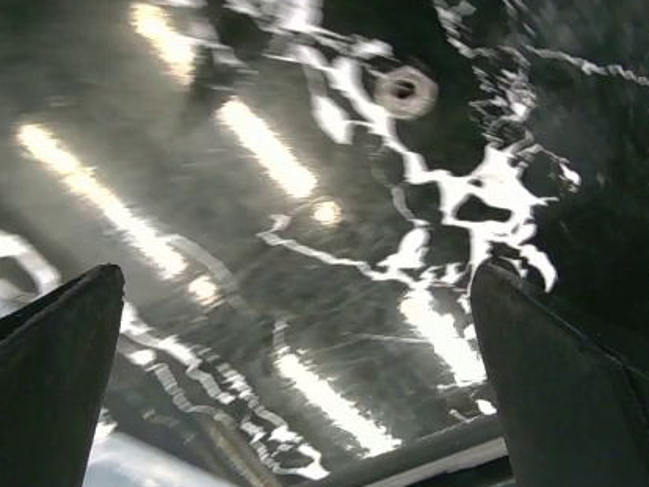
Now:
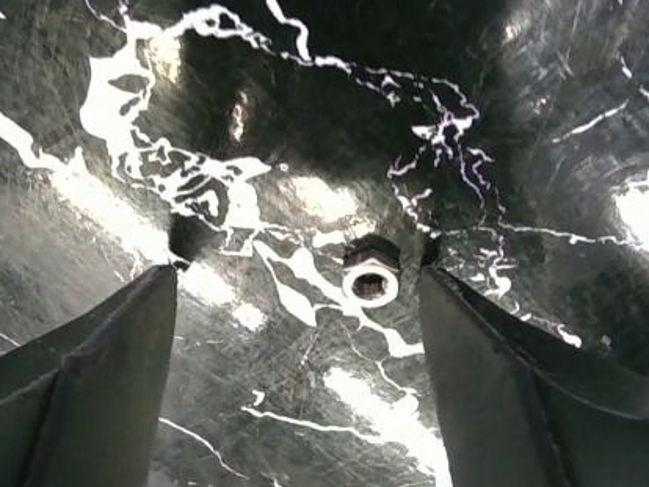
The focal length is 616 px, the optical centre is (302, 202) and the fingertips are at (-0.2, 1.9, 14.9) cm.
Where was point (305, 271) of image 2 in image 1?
[342, 81]
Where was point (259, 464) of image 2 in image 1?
[267, 299]
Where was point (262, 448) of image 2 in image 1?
[272, 281]
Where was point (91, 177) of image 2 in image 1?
out of view
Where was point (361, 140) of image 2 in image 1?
out of view
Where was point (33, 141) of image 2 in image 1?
out of view
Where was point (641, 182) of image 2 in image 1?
out of view
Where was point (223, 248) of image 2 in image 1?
[267, 51]
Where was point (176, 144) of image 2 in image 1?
out of view
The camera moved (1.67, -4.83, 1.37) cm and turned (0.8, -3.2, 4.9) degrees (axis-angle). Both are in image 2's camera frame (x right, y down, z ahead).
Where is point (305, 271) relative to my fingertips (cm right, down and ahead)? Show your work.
Same point in image 1: (342, 81)
Lens distortion: small
With the camera's turn undone = (342, 81) rotated by (-0.8, 3.2, -4.9) degrees = (366, 85)
Shift in y = 85 − 271 = -186 px
Pixels from centre = 85 − 202 = -117 px
Depth = (focal length × move down − pixels from centre × move ahead) / shift = (616 × (-4.83) − (-117) × 1.37) / (-186) = (-2975.28 − (-160.29)) / (-186) = -2814.99 / (-186) = 15.1 cm
Right of the camera = (x − centre x) × depth / focal length = (305 − 302) × 15.1 / 616 = 0.1 cm
Down from the camera = (y − centre y) × depth / focal length = (271 − 202) × 15.1 / 616 = 1.7 cm
From the fingertips = (right, down, depth) − fingertips = (0.1, 1.7, 15.1) − (-0.2, 1.9, 14.9) = (0.3, -0.2, 0.2) cm
Between the fingers? yes
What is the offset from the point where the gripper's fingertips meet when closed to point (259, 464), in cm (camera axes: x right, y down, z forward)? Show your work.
Same point in image 1: (267, 299)
Lens distortion: small
With the camera's turn undone = (267, 299) rotated by (-0.8, 3.2, -4.9) degrees = (310, 309)
Shift in y = 309 − 464 = -155 px
Pixels from centre = 309 − 202 = 107 px
Depth = (focal length × move down − pixels from centre × move ahead) / shift = (616 × (-4.83) − 107 × 1.37) / (-155) = (-2975.28 − 146.59) / (-155) = -3121.87 / (-155) = 20.1 cm
Right of the camera = (x − centre x) × depth / focal length = (259 − 302) × 20.1 / 616 = -1.4 cm
Down from the camera = (y − centre y) × depth / focal length = (464 − 202) × 20.1 / 616 = 8.5 cm
From the fingertips = (right, down, depth) − fingertips = (-1.4, 8.5, 20.1) − (-0.2, 1.9, 14.9) = (-1.2, 6.6, 5.2) cm
Between the fingers? no
